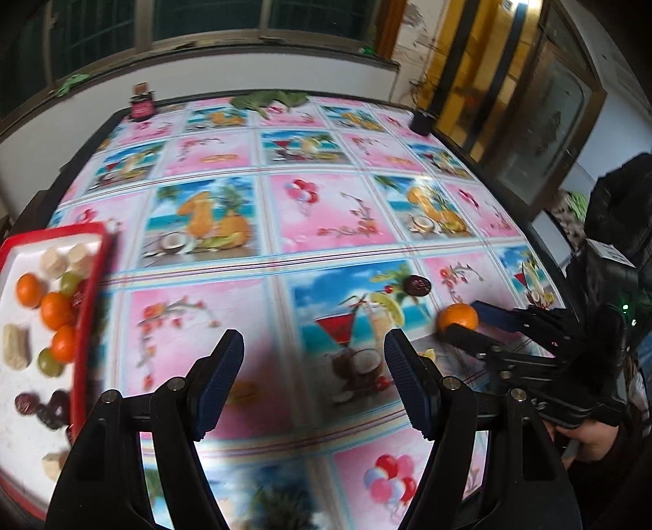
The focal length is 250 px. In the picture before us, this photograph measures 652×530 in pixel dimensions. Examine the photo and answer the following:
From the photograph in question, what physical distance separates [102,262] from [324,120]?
1.507ft

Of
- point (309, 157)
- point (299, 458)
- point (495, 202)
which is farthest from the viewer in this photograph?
point (495, 202)

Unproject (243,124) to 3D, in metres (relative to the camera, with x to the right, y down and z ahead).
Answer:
(-0.130, -0.263, 0.398)

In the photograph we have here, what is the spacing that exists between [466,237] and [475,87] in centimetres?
143.6

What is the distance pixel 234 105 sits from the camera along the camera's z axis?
0.45 metres

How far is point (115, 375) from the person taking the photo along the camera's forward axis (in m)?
0.14

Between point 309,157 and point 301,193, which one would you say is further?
point 309,157

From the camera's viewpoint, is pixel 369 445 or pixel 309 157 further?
pixel 309 157

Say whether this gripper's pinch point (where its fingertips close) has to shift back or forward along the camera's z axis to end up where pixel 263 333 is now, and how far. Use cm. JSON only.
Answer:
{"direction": "forward", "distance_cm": 5.5}

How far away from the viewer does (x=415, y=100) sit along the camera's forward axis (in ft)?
4.10

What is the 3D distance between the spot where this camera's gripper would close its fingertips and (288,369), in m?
0.06

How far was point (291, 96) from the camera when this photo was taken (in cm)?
48.0

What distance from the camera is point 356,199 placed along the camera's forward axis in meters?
0.30

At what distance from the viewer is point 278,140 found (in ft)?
1.22

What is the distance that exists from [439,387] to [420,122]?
0.61 m

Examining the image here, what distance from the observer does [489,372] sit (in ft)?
0.43

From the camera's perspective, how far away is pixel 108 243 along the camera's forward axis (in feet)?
0.62

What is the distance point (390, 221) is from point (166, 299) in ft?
0.83

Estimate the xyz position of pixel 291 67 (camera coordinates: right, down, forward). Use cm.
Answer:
(-10.9, -101.4, 98.0)

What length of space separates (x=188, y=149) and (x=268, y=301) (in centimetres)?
29.2

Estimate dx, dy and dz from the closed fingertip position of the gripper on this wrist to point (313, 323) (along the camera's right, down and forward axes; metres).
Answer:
(0.001, 0.010, 0.067)

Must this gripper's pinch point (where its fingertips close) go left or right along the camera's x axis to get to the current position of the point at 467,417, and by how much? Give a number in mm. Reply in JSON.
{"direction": "right", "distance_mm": 45}

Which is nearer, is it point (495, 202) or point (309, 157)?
point (309, 157)

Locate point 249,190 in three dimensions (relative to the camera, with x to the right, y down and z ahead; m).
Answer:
(-0.076, -0.091, 0.282)

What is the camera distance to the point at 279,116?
43.8 cm

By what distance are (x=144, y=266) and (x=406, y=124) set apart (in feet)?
2.11

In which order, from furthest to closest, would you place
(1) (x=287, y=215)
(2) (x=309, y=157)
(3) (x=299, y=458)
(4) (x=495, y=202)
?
(4) (x=495, y=202), (2) (x=309, y=157), (1) (x=287, y=215), (3) (x=299, y=458)
